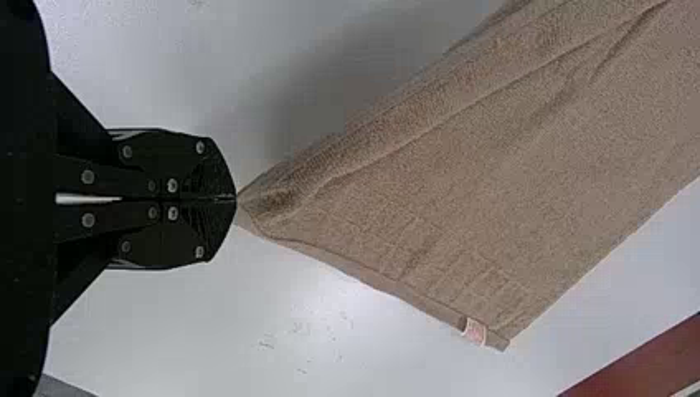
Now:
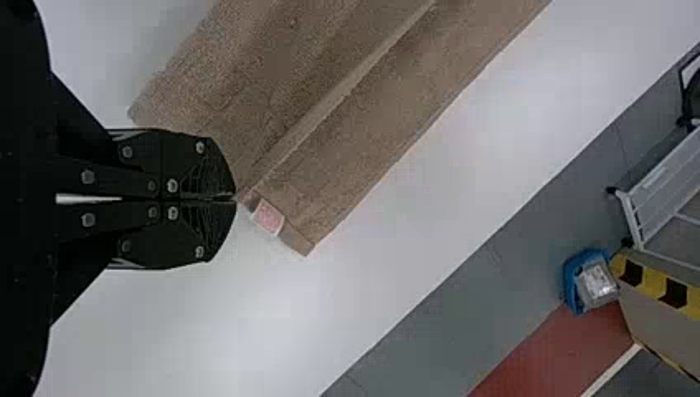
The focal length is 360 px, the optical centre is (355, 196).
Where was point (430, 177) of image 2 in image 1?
[651, 260]
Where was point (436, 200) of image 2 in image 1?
[651, 280]
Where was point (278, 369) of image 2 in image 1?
out of view
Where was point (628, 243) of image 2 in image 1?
out of view
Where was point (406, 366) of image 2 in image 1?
hidden
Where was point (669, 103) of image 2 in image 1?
out of view
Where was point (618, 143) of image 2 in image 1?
out of view
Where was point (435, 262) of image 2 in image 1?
[632, 331]
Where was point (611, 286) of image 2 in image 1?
out of view
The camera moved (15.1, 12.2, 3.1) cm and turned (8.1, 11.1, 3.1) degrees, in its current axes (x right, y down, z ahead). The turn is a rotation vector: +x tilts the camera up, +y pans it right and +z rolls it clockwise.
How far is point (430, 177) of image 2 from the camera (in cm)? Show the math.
Match in image 1: (651, 260)
Lens distortion: small
With the camera's turn undone = (651, 260) rotated by (-8.1, -11.1, -3.1) degrees = (560, 290)
Disparity in x = 560 − 430 = 130 px
Pixels from centre = 560 − 355 = 205 px
Depth = (focal length × move right − pixels from centre × move ahead) ÷ disparity = (360 × 15.1 − 205 × 3.1) ÷ 130 = (5436 − 635.5) ÷ 130 = 4800.5 ÷ 130 = 36.9 cm
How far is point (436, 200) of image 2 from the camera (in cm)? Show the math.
Match in image 1: (651, 280)
Lens distortion: small
With the camera's turn undone = (651, 280) rotated by (-8.1, -11.1, -3.1) degrees = (562, 308)
Disparity in x = 562 − 436 = 126 px
Pixels from centre = 562 − 355 = 207 px
Depth = (focal length × move right − pixels from centre × move ahead) ÷ disparity = (360 × 15.1 − 207 × 3.1) ÷ 126 = (5436 − 641.7) ÷ 126 = 4794.3 ÷ 126 = 38.1 cm
